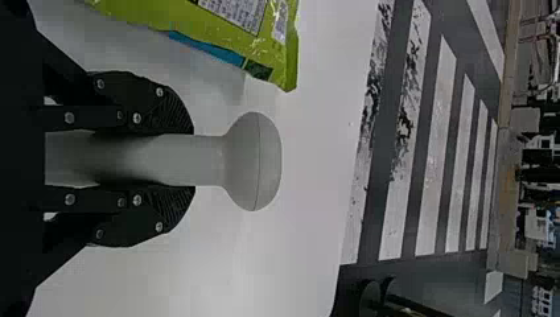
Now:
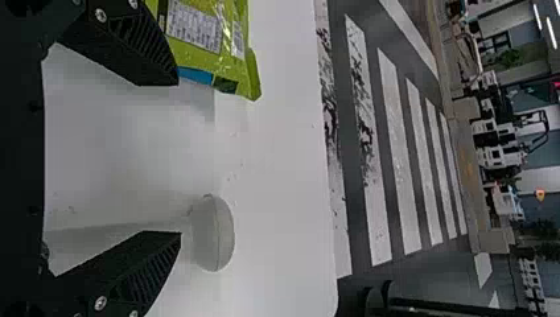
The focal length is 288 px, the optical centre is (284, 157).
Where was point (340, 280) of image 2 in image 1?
[342, 267]
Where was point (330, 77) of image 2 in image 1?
[382, 60]
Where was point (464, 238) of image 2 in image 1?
[481, 252]
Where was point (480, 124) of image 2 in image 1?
[534, 139]
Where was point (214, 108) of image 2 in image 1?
[243, 92]
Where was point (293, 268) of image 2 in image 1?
[293, 271]
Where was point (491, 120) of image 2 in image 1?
[550, 138]
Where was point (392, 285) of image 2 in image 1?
[393, 283]
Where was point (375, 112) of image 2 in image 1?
[421, 106]
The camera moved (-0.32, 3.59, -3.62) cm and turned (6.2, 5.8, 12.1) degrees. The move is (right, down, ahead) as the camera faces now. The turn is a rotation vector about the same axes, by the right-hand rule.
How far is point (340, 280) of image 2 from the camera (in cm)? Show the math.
In image 1: (342, 267)
Lens distortion: small
Corrected for the turn = (342, 267) rotated by (-6.2, -5.8, -12.1) degrees = (340, 289)
Disparity in y = 289 − 280 = 9 px, too small to triangulate
Depth by eye ≈ 181.9 cm
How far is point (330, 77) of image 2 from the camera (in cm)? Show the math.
In image 1: (382, 60)
Lens distortion: small
Corrected for the turn = (382, 60) rotated by (-6.2, -5.8, -12.1) degrees = (330, 81)
Disparity in y = 81 − 77 = 4 px, too small to triangulate
Depth by eye ≈ 223.3 cm
